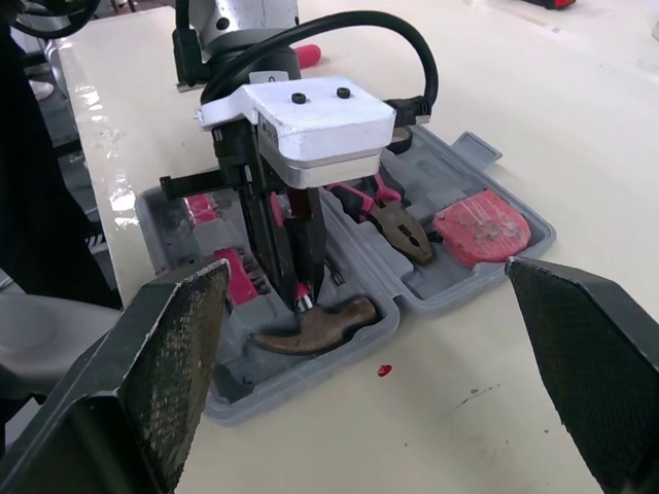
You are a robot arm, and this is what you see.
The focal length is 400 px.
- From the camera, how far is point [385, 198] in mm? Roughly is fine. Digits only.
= 299
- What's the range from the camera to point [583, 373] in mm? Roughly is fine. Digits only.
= 72
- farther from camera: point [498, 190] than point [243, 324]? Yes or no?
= Yes.
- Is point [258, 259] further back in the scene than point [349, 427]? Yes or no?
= Yes.
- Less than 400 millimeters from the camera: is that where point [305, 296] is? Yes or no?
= Yes.
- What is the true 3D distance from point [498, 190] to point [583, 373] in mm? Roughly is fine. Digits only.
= 254
